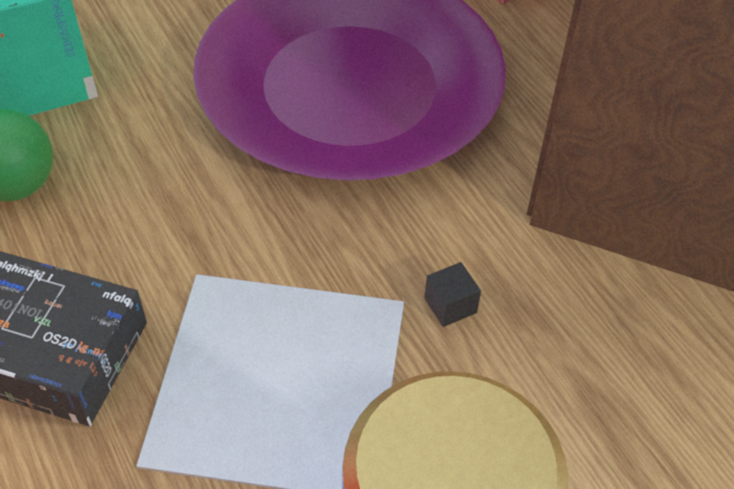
Q1. What's the z-distance of the point at (317, 471) from the camera?
[A] 41.2 centimetres
[B] 8.8 centimetres
[C] 19.1 centimetres
A1. [A]

Q2. Next: the plate located at (349, 82) or the tile located at (269, 383), which is closer to the camera?
[A] the tile
[B] the plate
A2. [A]

Q3. What's the z-distance of the block located at (452, 294) from the camera?
[A] 30.7 centimetres
[B] 44.9 centimetres
A3. [B]

Q4. What's the depth to the point at (638, 14)?
[A] 64.0 centimetres
[B] 22.7 centimetres
[C] 107.3 centimetres
[D] 38.1 centimetres
A4. [D]

Q5. Is distance camera to the point at (433, 137) smaller than 100 centimetres?
[A] Yes
[B] No
A5. [A]

